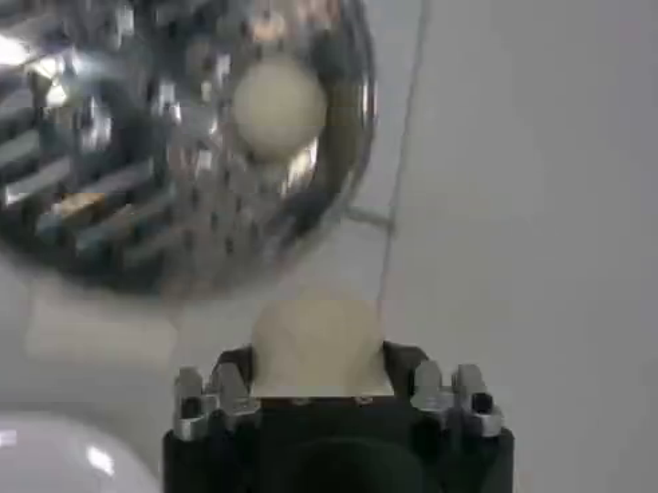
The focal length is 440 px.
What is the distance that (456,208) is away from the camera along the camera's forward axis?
64.0cm

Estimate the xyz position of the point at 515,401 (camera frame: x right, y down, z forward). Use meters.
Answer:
(0.280, 0.234, 0.672)

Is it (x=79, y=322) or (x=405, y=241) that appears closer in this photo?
(x=79, y=322)

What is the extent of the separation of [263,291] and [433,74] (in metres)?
0.398

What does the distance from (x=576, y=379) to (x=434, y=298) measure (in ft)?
1.098

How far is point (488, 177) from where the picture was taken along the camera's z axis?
0.677 meters

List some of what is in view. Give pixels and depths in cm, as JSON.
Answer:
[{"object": "steamer", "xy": [109, 148], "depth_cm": 28.6}]

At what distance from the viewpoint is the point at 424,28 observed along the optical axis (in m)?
0.642

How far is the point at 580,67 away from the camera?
0.814m

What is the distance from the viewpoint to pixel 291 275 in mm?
510

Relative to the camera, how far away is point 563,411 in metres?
0.723

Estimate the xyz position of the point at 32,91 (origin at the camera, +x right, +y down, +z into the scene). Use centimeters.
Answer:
(-18.9, -9.9, 26.5)

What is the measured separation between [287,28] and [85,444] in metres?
0.398

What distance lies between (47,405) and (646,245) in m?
0.996

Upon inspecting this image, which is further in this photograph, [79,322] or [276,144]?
[79,322]

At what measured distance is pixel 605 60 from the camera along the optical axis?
851 millimetres

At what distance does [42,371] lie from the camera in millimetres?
374

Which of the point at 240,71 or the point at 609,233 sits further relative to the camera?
the point at 609,233
